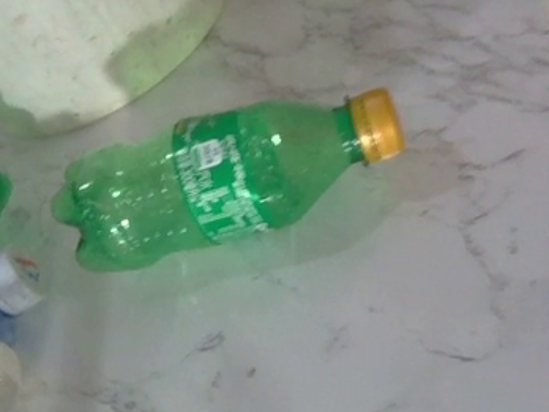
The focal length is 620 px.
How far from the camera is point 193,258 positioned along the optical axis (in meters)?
0.31

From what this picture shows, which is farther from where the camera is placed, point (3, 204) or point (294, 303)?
point (3, 204)

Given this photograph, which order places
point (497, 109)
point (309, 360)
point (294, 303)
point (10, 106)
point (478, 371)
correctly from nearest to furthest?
point (478, 371), point (309, 360), point (294, 303), point (497, 109), point (10, 106)

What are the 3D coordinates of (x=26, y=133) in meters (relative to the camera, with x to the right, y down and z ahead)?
(-0.176, -0.051, 0.441)

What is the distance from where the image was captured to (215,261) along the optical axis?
0.986ft

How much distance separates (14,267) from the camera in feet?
0.97

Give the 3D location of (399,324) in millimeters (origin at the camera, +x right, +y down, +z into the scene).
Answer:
(49, 46, 241)

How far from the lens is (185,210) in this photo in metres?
0.27

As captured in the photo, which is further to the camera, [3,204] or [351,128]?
[3,204]

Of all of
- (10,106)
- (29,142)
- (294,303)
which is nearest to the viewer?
(294,303)

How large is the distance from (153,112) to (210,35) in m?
0.08

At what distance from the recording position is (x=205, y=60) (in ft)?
1.38

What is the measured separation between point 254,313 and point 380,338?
59 millimetres

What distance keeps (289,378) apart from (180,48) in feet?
0.85

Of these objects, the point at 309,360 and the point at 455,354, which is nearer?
the point at 455,354

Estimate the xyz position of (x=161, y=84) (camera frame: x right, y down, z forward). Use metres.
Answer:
(-0.076, -0.081, 0.424)

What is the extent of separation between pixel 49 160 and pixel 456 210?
0.28 metres

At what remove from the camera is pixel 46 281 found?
0.34 m

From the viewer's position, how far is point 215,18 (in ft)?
1.46

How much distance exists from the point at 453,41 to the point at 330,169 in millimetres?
122

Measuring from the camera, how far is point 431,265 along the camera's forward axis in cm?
25.2

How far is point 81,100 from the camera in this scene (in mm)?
412
